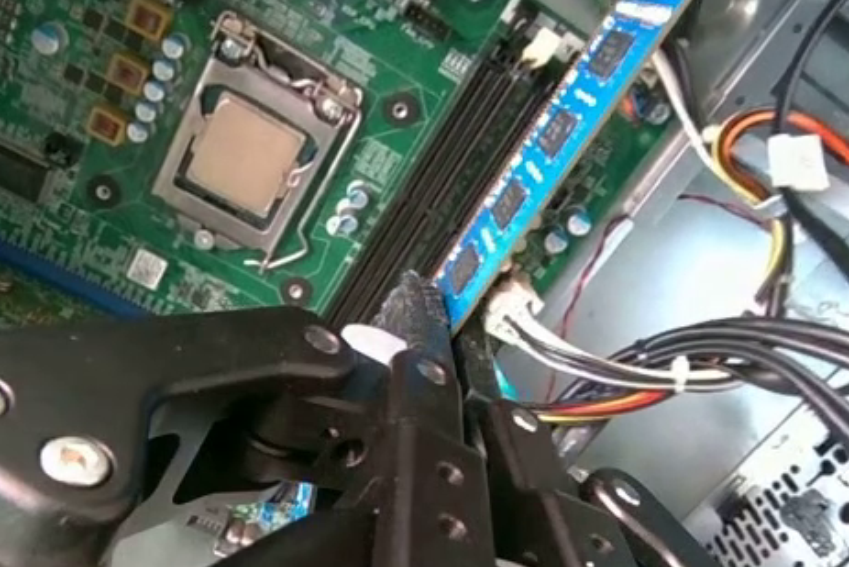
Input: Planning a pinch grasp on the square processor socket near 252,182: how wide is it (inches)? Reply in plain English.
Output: The real-world width of the square processor socket near 252,182 is close to 1.3 in.
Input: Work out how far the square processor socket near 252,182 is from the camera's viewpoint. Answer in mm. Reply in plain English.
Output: The distance from the camera to the square processor socket near 252,182 is 244 mm.
